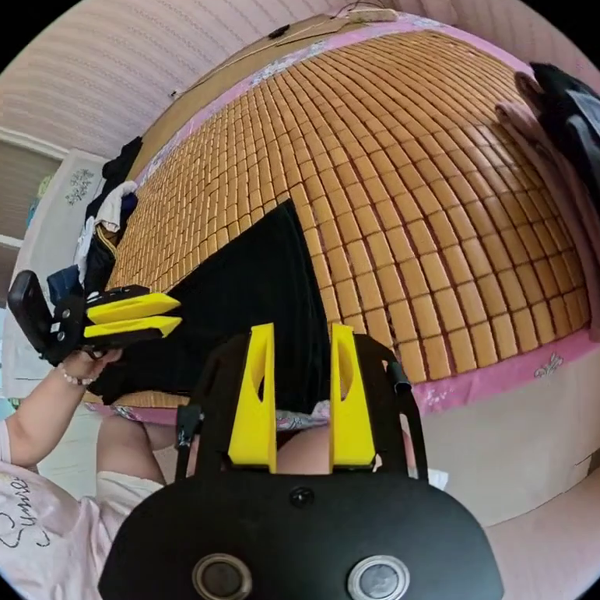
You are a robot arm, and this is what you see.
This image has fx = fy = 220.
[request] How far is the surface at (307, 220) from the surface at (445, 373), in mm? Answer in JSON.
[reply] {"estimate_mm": 237}
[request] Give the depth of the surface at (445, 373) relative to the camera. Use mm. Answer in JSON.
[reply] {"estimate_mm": 171}
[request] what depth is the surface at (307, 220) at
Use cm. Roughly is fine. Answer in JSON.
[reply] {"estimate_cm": 28}
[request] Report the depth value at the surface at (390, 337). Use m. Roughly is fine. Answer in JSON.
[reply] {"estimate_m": 0.20}
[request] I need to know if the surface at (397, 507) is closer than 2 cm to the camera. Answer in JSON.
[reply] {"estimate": false}
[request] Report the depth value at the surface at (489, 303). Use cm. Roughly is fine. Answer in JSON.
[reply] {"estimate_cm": 16}
